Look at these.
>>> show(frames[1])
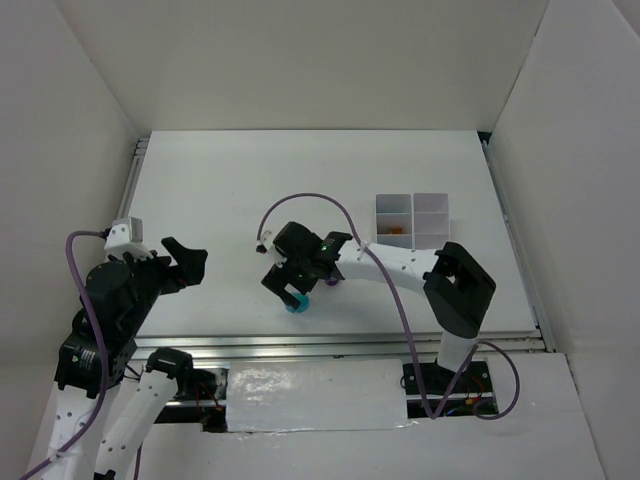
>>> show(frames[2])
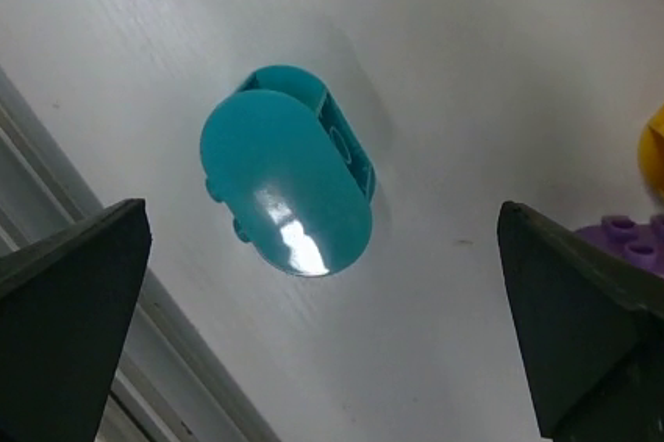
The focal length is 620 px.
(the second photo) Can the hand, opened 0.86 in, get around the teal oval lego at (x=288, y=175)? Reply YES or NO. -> NO
